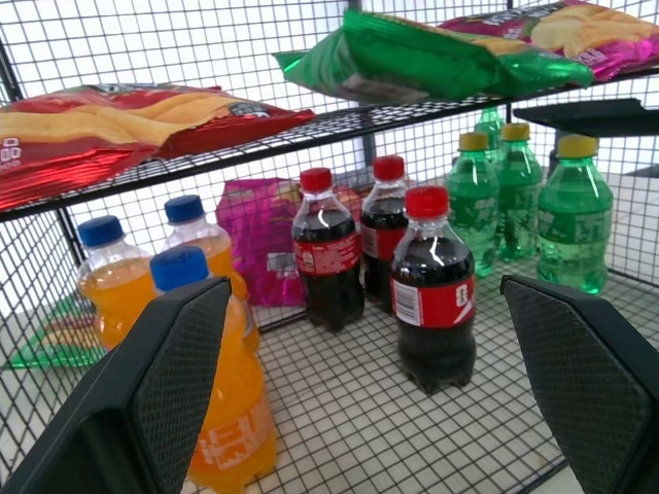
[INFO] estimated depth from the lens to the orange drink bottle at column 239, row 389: 23 centimeters.
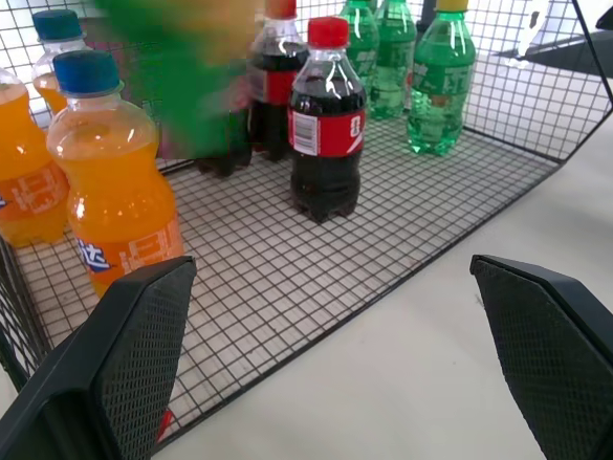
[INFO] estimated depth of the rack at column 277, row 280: 30 centimeters.
